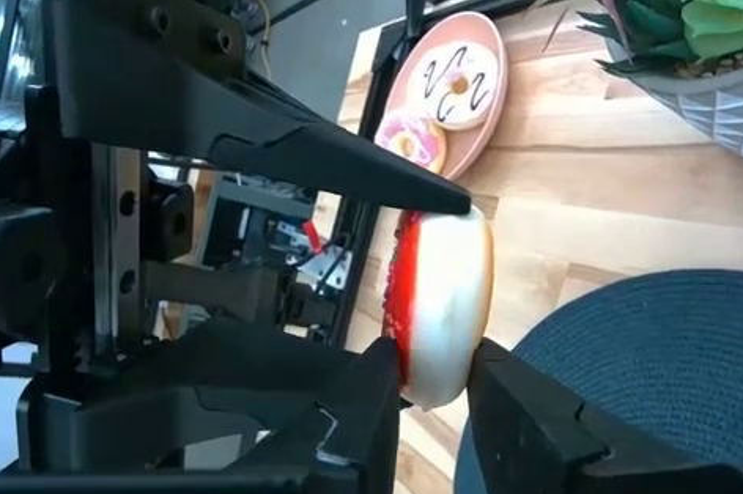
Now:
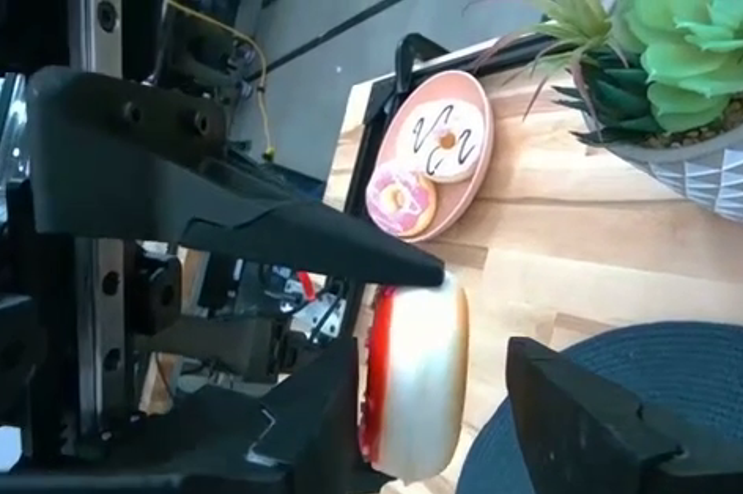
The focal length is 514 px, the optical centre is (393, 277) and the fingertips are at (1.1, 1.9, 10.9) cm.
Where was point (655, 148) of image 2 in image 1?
[685, 79]
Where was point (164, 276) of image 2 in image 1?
[176, 202]
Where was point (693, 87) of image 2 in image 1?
[734, 3]
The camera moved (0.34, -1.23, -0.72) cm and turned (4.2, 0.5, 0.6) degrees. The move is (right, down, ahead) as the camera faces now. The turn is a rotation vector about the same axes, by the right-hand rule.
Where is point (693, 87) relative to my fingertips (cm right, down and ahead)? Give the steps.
In image 1: (734, 3)
Lens distortion: small
Without the rotation = (734, 3) rotated by (-4.2, -0.5, -0.6) degrees = (713, 48)
Shift in y = 48 − 87 = -39 px
Pixels from centre = 48 − 277 = -229 px
Depth = (focal length × move down − pixels from centre × move ahead) ÷ shift = (514 × (-1.23) − (-229) × (-0.72)) ÷ (-39) = (-632.22 − 164.88) ÷ (-39) = -797.1 ÷ (-39) = 20.4 cm
Right of the camera ≈ 12.1 cm
Down from the camera ≈ -7.7 cm
From the fingertips = (right, down, depth) − fingertips = (12.1, -7.7, 20.4) − (1.1, 1.9, 10.9) = (11.0, -9.6, 9.5) cm
Is that point where the fingertips would close? no
